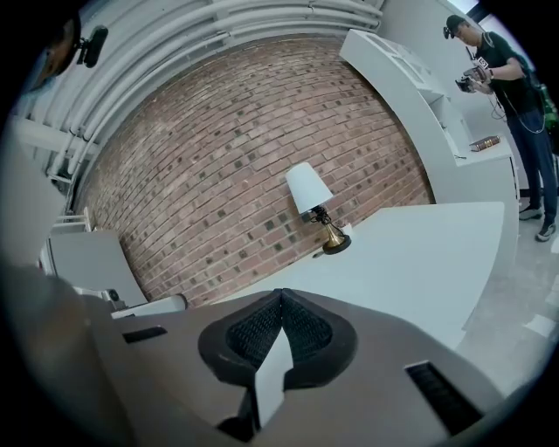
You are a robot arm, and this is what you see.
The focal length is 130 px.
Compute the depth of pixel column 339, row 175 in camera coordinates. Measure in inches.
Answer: It's roughly 25.9 in from the lens.
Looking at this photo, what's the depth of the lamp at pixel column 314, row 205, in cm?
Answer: The camera is 47.6 cm from the lamp at pixel column 314, row 205.
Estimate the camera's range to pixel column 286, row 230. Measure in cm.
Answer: Maybe 66.2 cm.
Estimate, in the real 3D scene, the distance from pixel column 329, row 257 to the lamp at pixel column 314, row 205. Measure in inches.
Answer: The distance is about 9.0 in.
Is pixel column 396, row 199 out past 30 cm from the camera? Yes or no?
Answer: yes
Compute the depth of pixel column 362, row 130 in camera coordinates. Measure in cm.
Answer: The camera is 64.8 cm from pixel column 362, row 130.
